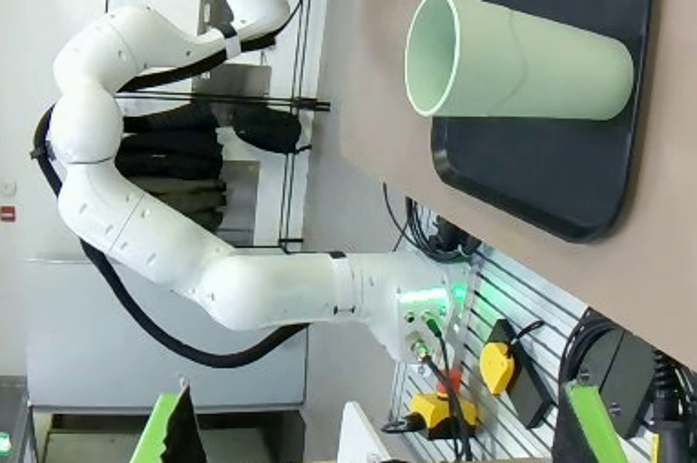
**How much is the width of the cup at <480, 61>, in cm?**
Roughly 7.2 centimeters.

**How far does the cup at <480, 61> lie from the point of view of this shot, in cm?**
Roughly 41.5 centimeters.

